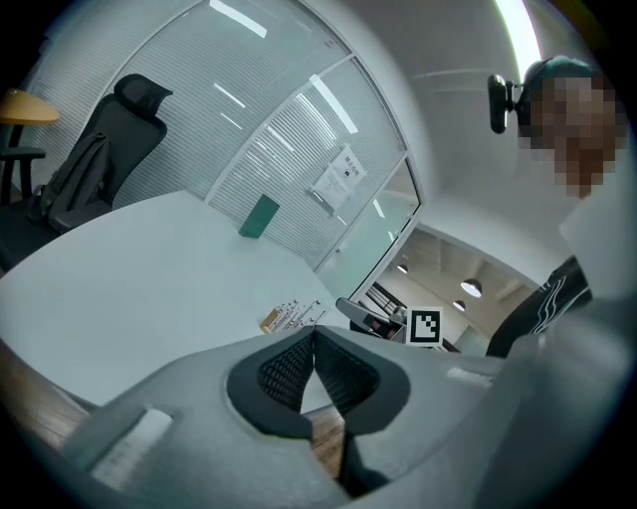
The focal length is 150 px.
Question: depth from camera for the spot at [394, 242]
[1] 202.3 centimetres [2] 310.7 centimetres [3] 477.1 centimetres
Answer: [1]

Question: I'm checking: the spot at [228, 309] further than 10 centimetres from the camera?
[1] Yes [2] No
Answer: [1]

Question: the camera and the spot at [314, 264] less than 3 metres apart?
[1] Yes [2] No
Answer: [1]

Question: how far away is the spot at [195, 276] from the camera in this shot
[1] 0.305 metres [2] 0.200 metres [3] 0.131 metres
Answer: [1]

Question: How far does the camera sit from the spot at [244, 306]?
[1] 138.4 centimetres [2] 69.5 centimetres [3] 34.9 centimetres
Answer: [3]

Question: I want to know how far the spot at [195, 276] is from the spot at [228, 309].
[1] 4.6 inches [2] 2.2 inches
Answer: [1]

